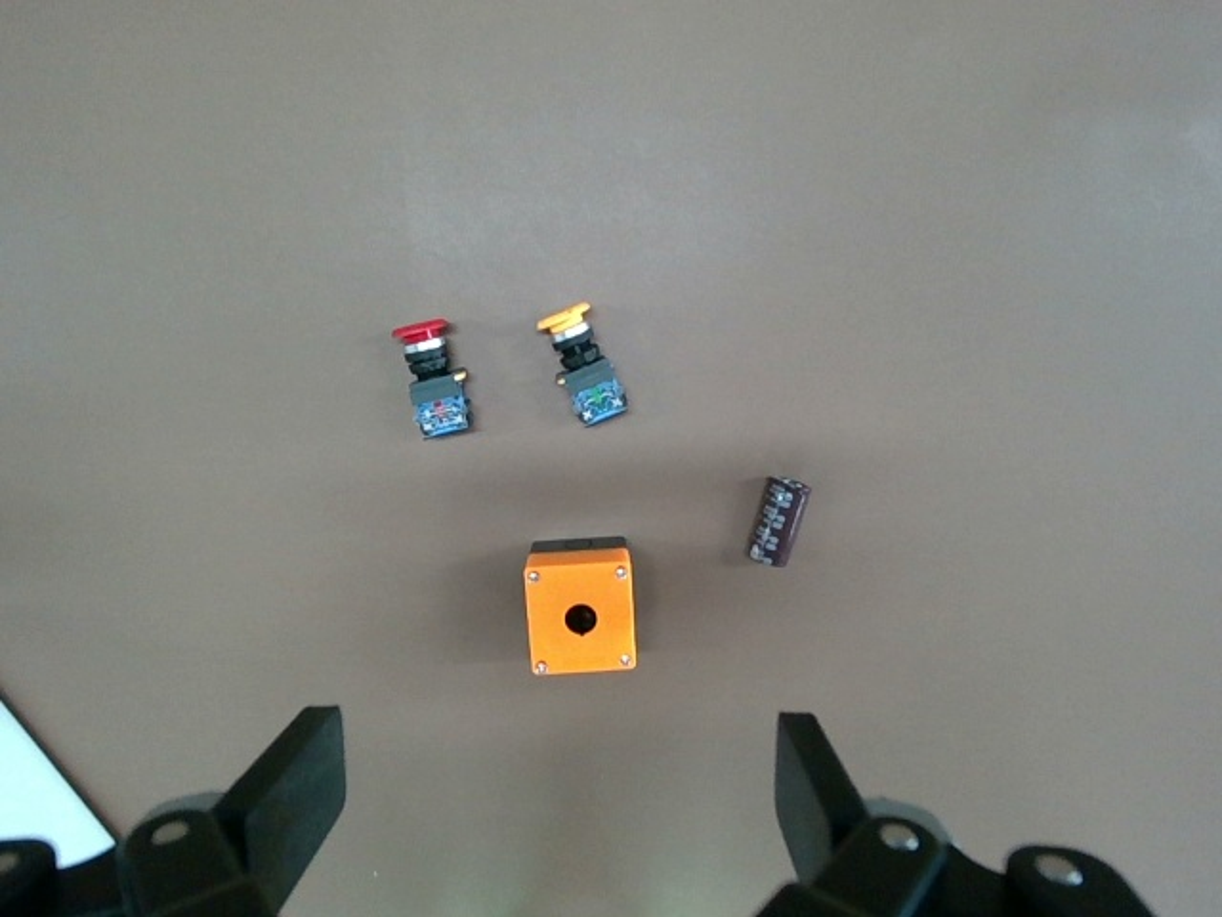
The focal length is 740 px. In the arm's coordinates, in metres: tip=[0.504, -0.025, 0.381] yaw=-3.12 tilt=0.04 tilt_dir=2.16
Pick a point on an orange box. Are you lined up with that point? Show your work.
Orange box: at (579, 612)
Where the gripper would land: (583, 463)
Gap right in the picture ≈ -0.005 m
Gap up in the picture ≈ -0.099 m
Picture right, in the arm's axes = (cos(yaw), sin(yaw)) = (cos(-3.12), sin(-3.12)) = (-1.000, -0.022)
Picture up, in the arm's axes = (-sin(yaw), cos(yaw)) = (0.022, -1.000)
Move = gap right × picture right + gap up × picture up = -0.005 × (-1.000, -0.022) + (-0.099) × (0.022, -1.000) = (0.003, 0.099) m
Target = tip + move = (0.504, -0.025) + (0.003, 0.099) = (0.507, 0.074) m
Distance to move = √(0.003² + 0.099²) = 0.099 m
Lined up (within 0.02 m)? 0.099 ≥ 0.02, so no
